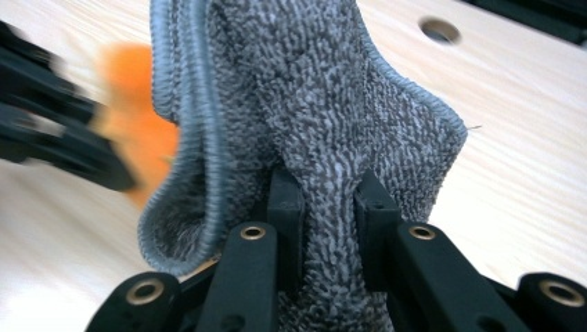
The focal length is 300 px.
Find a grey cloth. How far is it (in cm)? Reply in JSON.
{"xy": [319, 90], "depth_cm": 8.5}
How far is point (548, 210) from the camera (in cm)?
24.1
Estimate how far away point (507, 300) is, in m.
0.063
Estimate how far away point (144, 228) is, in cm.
12.1
